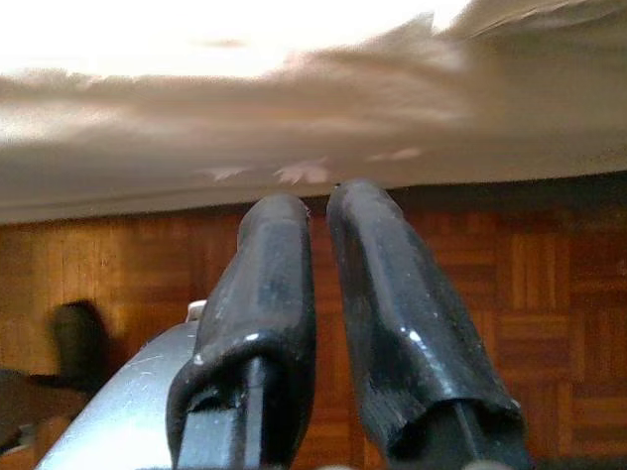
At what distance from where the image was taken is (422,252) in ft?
0.22

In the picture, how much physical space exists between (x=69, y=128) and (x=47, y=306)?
0.56 meters

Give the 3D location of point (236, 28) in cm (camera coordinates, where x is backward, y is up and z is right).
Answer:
(-22.3, 11.8, -4.4)

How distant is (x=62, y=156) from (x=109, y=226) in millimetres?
432

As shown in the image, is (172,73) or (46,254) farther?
(46,254)

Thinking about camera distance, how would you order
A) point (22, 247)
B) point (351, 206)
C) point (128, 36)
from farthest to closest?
1. point (22, 247)
2. point (128, 36)
3. point (351, 206)

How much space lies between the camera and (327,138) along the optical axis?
281 mm

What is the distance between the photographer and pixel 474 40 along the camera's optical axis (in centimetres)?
22.3

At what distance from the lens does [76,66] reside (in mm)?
229

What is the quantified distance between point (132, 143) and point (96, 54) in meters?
0.06

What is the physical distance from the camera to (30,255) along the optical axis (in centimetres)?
67.2

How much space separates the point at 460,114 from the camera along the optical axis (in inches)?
10.50

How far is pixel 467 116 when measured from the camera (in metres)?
0.27

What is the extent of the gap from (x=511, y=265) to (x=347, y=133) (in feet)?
2.01

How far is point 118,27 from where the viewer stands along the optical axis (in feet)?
0.73

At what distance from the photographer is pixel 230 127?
26.4 cm

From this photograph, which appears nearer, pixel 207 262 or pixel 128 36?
pixel 128 36

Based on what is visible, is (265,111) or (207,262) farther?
(207,262)

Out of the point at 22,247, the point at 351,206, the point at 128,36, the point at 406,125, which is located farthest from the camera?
the point at 22,247

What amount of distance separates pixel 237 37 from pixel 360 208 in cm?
18.9

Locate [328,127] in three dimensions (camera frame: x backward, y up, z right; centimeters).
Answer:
(-27.1, 7.4, 1.0)

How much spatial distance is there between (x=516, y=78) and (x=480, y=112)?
1.17 inches

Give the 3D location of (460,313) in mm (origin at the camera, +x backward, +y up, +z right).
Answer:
(-62, -12, 23)
